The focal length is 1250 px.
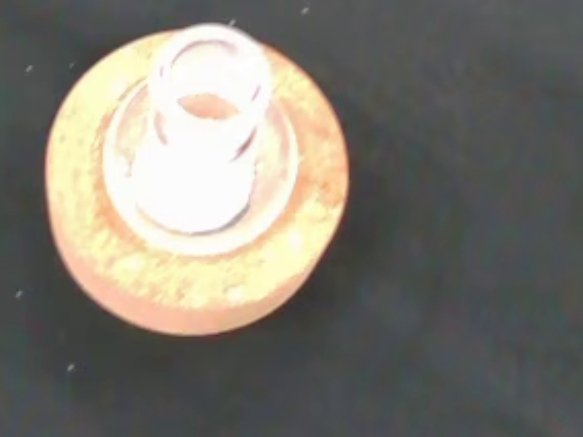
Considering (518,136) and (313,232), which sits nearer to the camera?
(313,232)

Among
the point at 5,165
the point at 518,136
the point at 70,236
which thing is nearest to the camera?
the point at 70,236

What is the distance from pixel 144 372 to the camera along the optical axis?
1.120 feet

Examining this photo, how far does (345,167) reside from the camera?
0.340 meters

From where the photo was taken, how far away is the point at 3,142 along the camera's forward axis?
1.163ft

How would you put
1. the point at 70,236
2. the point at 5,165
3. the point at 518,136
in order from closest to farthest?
the point at 70,236, the point at 5,165, the point at 518,136

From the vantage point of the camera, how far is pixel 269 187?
0.330 m

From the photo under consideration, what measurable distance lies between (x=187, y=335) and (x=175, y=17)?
9.7 cm

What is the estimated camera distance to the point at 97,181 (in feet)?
1.067

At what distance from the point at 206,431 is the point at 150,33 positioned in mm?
118

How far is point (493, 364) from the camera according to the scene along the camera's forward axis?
1.174 ft

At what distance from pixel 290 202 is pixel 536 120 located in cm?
9.6

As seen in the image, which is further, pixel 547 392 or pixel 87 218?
pixel 547 392

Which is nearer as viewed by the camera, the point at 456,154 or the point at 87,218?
the point at 87,218

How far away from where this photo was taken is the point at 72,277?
346 mm

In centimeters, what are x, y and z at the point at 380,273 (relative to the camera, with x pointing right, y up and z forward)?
(2.6, -1.6, 36.1)

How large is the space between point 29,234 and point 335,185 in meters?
0.085

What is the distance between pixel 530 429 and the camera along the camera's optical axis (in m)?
0.354

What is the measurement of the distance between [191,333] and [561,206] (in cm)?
11.9

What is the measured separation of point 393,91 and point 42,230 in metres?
0.112

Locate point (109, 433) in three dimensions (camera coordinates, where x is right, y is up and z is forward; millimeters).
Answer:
(-47, -56, 335)

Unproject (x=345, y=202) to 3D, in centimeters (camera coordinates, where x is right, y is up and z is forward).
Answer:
(1.6, 0.5, 36.6)

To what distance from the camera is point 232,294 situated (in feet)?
1.062
